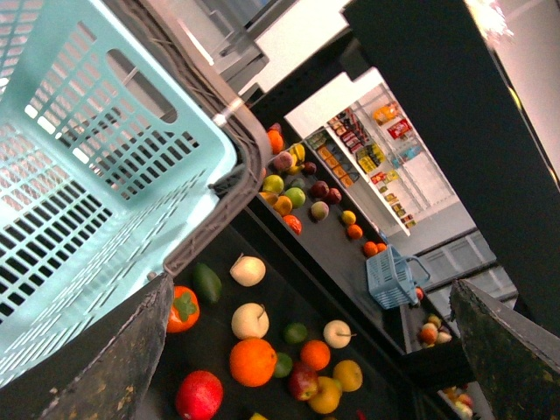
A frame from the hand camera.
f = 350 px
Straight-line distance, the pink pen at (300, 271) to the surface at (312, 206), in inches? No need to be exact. not visible
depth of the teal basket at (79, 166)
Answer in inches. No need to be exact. 18
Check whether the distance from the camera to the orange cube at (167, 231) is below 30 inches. not in this picture
